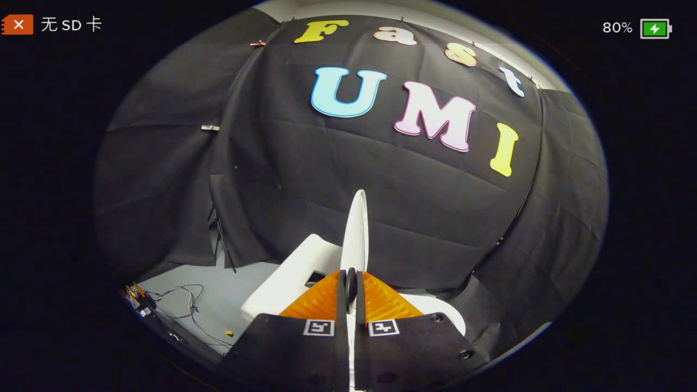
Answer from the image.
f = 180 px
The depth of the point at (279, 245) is 1.061 m.
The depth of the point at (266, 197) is 0.942 m.
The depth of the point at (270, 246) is 1.083 m.
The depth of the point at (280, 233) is 1.020 m.
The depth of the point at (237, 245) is 1.004 m.
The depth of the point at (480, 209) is 0.757 m.
